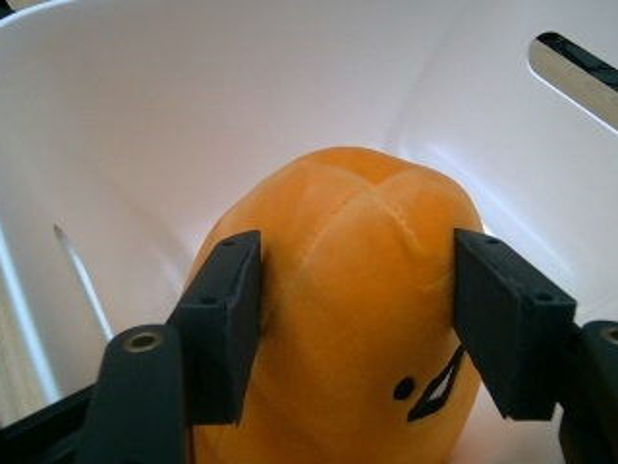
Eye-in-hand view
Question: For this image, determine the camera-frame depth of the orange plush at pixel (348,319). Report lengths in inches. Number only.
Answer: 3.4

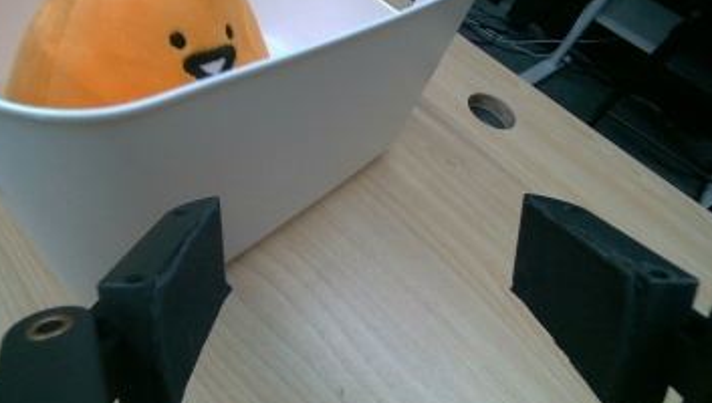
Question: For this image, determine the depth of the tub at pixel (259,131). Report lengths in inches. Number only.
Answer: 6.1

